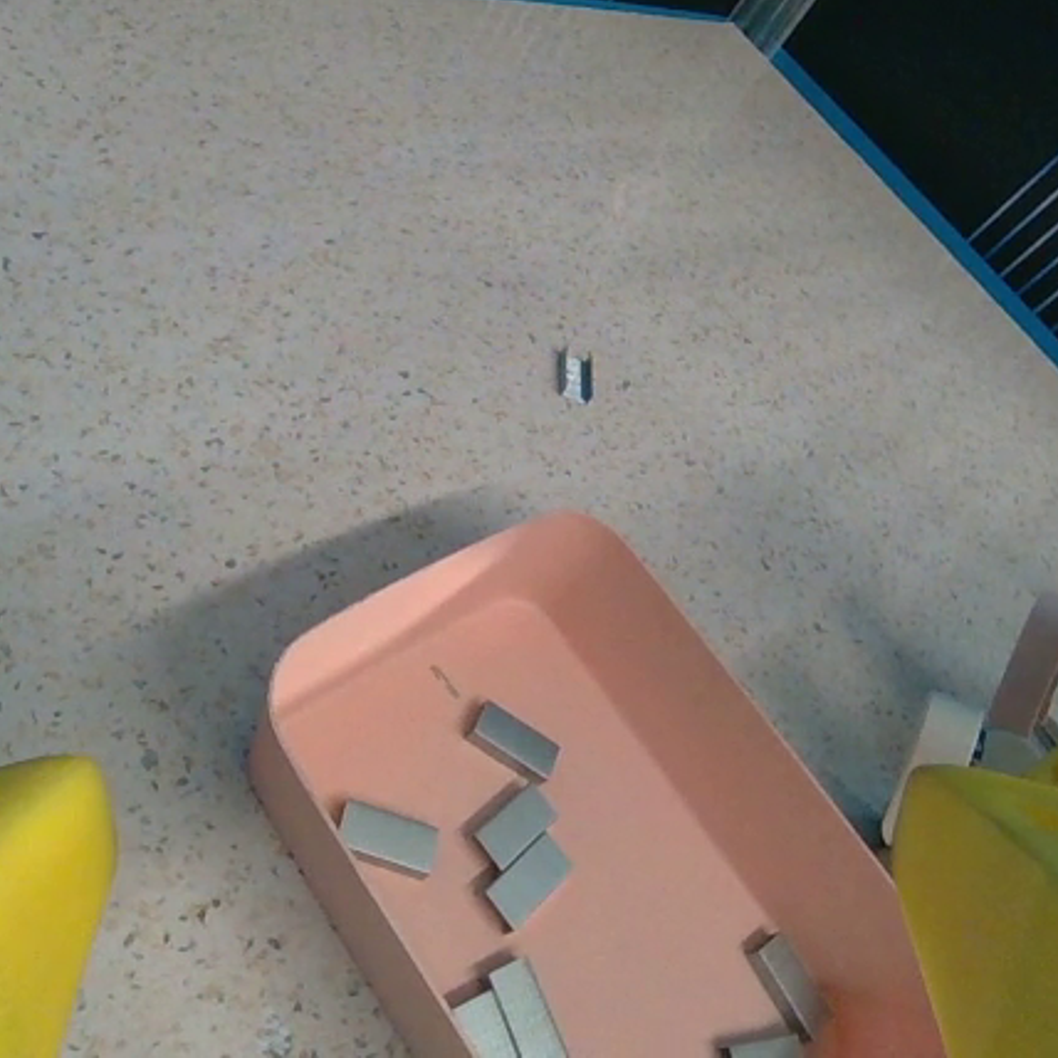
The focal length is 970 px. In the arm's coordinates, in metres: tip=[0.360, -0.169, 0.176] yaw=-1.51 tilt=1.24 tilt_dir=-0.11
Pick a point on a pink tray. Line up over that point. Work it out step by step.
Pink tray: at (703, 841)
Spot straight below the gripper: below the picture
Gap right in the picture: about 0.150 m
Gap up in the picture: about 0.076 m
Picture right, in the arm's axes = (cos(yaw), sin(yaw)) = (cos(-1.51), sin(-1.51)) = (0.061, -0.998)
Picture up, in the arm's axes = (-sin(yaw), cos(yaw)) = (0.998, 0.061)
Move = gap right * picture right + gap up * picture up = 0.150 * (0.061, -0.998) + 0.076 * (0.998, 0.061) = (0.085, -0.145) m
Goal = tip + move = (0.360, -0.169) + (0.085, -0.145) = (0.445, -0.314) m
Distance to move = sqrt(0.085^2 + (-0.145)^2) = 0.168 m
Already lined up (within 0.02 m)? 0.168 >= 0.02, so no
